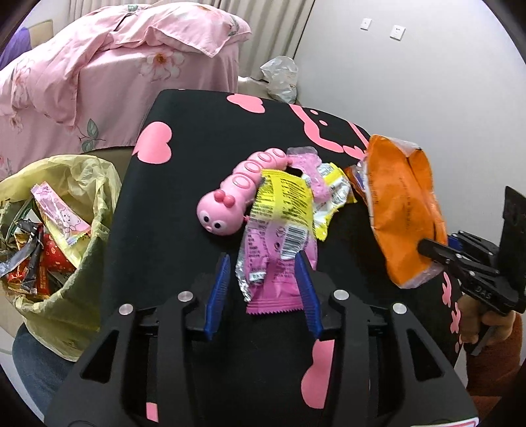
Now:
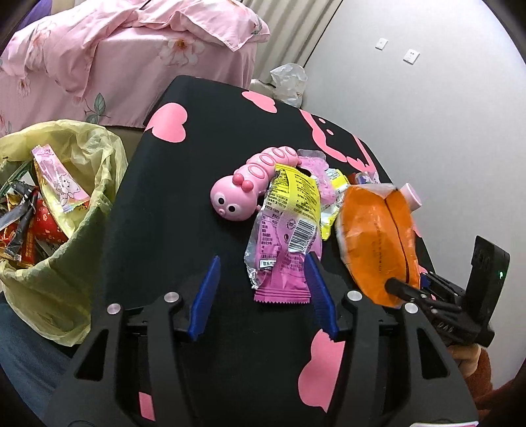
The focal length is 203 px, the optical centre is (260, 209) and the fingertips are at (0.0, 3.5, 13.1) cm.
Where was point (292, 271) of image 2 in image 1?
[287, 278]
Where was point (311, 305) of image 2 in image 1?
[303, 310]
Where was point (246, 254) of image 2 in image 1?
[238, 267]
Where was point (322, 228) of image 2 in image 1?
[317, 229]
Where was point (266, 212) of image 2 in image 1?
[252, 225]
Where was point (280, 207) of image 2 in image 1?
[266, 217]
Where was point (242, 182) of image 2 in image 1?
[223, 198]
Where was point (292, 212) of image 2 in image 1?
[279, 220]
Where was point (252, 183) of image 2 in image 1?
[234, 197]
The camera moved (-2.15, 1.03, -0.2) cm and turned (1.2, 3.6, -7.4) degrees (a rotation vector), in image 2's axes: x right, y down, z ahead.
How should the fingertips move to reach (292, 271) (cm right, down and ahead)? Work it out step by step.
In image 1: (287, 278)
Lens distortion: small
With the camera's turn undone = (287, 278) rotated by (-1.2, -3.6, 7.4) degrees = (265, 285)
Parallax in x = 265 − 292 = -27 px
Pixels from centre = 265 − 260 = 5 px
Depth = (focal length × move right − pixels from centre × move ahead) / parallax = (203 × (-2.15) − 5 × (-0.2)) / (-27) = (-436.45 − (-1)) / (-27) = -435.45 / (-27) = 16.1 cm
Right of the camera ≈ 2.7 cm
Down from the camera ≈ 5.1 cm
Offset = (right, down, depth) − fingertips = (2.7, 5.1, 16.1) − (0.0, 3.5, 13.1) = (2.7, 1.6, 3.0) cm
Between the fingers? no
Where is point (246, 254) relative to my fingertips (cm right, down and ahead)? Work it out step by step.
In image 1: (238, 267)
Lens distortion: small
With the camera's turn undone = (238, 267) rotated by (-1.2, -3.6, 7.4) degrees = (217, 268)
Parallax in x = 217 − 246 = -29 px
Pixels from centre = 217 − 260 = -43 px
Depth = (focal length × move right − pixels from centre × move ahead) / parallax = (203 × (-2.15) − (-43) × (-0.2)) / (-29) = (-436.45 − 8.6) / (-29) = -445.05 / (-29) = 15.3 cm
Right of the camera = (x − centre x) × depth / focal length = (246 − 260) × 15.3 / 203 = -1.1 cm
Down from the camera = (y − centre y) × depth / focal length = (254 − 209) × 15.3 / 203 = 3.4 cm
Offset = (right, down, depth) − fingertips = (-1.1, 3.4, 15.3) − (0.0, 3.5, 13.1) = (-1.1, -0.1, 2.2) cm
Between the fingers? no
